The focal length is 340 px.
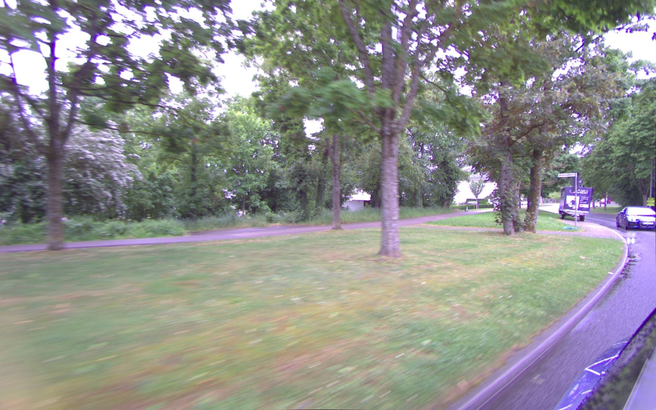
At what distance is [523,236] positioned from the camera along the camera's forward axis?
12.3 m

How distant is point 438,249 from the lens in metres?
8.91

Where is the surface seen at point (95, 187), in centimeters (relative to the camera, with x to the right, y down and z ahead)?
(-1017, -59, 1510)

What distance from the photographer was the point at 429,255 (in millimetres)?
7523

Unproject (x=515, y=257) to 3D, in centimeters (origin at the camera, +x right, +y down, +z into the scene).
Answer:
(444, 126, 788)

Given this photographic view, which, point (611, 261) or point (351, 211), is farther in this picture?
point (351, 211)

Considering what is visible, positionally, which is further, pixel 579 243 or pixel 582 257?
pixel 579 243

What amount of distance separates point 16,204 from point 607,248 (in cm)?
2128

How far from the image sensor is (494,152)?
12366 mm

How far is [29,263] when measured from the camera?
5.98 metres

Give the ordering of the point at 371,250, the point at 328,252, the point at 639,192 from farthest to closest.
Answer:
the point at 639,192, the point at 371,250, the point at 328,252

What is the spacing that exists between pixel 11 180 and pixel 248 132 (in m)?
20.6

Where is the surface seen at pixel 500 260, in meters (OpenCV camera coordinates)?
(3.87, 1.26, 7.45)

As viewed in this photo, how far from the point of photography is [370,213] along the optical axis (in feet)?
81.9

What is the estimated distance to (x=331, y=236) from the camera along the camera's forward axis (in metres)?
11.8

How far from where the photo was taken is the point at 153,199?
26.8 meters

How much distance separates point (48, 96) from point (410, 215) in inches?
1012

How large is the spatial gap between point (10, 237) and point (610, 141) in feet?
191

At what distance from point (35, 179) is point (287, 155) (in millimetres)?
14242

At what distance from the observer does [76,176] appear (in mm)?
15106

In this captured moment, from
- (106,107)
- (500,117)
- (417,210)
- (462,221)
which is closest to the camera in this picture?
(106,107)

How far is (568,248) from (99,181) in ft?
61.7

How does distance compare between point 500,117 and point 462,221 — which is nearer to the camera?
point 500,117
